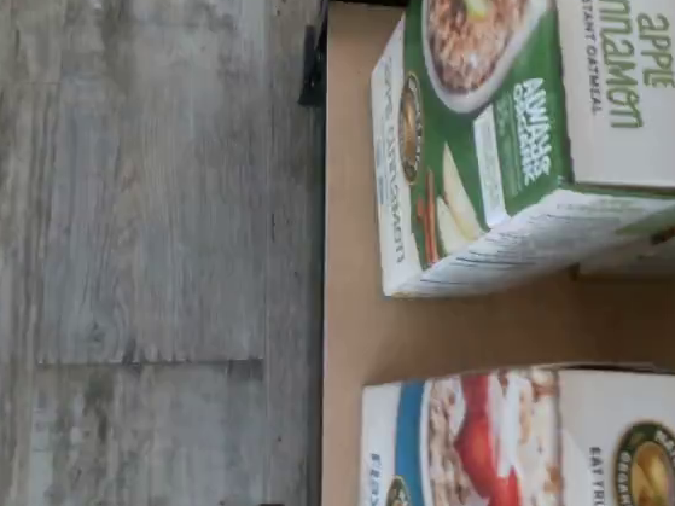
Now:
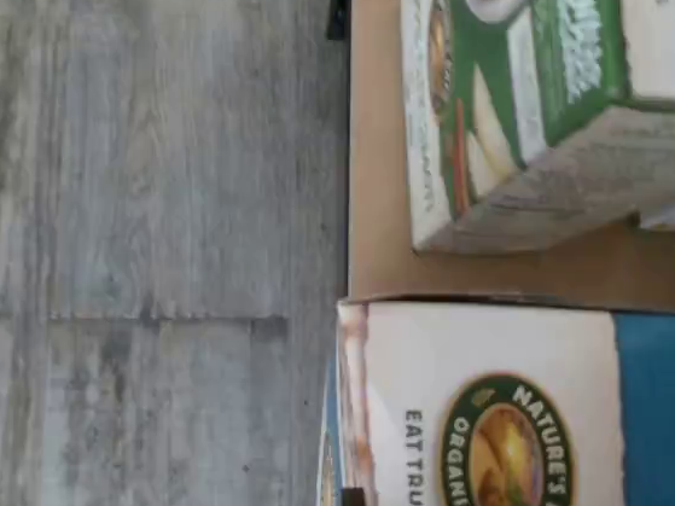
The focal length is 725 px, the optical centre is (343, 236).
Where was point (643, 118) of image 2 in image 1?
[583, 197]
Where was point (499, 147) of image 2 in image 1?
[465, 212]
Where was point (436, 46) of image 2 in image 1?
[407, 123]
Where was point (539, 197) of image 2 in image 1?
[498, 254]
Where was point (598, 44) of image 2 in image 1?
[548, 141]
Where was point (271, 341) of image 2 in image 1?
[247, 381]
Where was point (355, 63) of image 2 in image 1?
[329, 131]
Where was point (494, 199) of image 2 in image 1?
[460, 254]
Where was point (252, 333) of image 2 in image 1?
[230, 375]
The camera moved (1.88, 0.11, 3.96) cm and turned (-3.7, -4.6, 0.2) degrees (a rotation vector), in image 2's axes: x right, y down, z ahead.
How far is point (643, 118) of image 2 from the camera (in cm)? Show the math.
In image 1: (583, 197)
Lens distortion: small
With the camera's turn undone = (583, 197) rotated by (3.7, 4.6, -0.2) degrees = (651, 147)
Disparity in y = 147 - 118 = 29 px
Pixels from centre = 147 - 236 = -89 px
Depth = (focal length × move down - pixels from centre × move ahead) / disparity = (725 × 0.11 - (-89) × 3.96) / 29 = (79.75 - (-352.44)) / 29 = 432.19 / 29 = 14.9 cm
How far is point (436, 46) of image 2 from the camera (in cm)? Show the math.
In image 1: (407, 123)
Lens distortion: small
With the camera's turn undone = (407, 123) rotated by (3.7, 4.6, -0.2) degrees = (467, 73)
Disparity in x = 467 - 436 = 31 px
Pixels from centre = 467 - 343 = 124 px
Depth = (focal length × move right - pixels from centre × move ahead) / disparity = (725 × 1.88 - 124 × 3.96) / 31 = (1363 - 491.04) / 31 = 871.96 / 31 = 28.1 cm
